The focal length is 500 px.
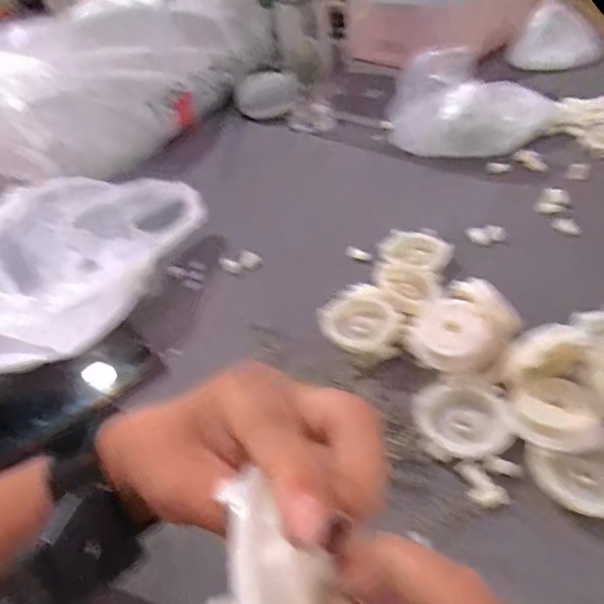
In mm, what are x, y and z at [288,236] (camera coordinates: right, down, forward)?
(-19, -93, 715)

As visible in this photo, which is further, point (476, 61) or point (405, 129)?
point (476, 61)

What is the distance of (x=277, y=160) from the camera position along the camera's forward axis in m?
0.706

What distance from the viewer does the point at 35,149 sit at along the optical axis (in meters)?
0.612

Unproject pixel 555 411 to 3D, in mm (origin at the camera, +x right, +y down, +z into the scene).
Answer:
(164, 71, 322)

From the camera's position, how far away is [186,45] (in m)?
0.836

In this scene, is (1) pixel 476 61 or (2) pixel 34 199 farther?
(1) pixel 476 61

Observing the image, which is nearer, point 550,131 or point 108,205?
point 108,205

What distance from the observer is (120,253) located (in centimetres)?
45.9

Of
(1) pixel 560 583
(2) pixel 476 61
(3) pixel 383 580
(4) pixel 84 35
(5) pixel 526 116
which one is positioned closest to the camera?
(3) pixel 383 580

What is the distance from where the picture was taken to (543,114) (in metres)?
0.606

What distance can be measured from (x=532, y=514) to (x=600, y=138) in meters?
0.492

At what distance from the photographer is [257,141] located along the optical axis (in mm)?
696

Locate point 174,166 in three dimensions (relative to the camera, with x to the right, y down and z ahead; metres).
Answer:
(-0.183, -0.195, 0.715)

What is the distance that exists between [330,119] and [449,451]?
1.744 feet

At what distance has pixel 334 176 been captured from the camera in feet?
2.346

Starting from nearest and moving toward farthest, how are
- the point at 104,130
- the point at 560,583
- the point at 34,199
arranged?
the point at 560,583 → the point at 34,199 → the point at 104,130

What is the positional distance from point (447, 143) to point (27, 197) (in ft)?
1.498

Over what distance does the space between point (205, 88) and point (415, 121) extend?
0.330 m

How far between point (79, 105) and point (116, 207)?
0.214m

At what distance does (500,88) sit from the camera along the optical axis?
1.937ft

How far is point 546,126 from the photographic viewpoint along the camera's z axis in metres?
0.609

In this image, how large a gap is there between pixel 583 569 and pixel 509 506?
4.7cm
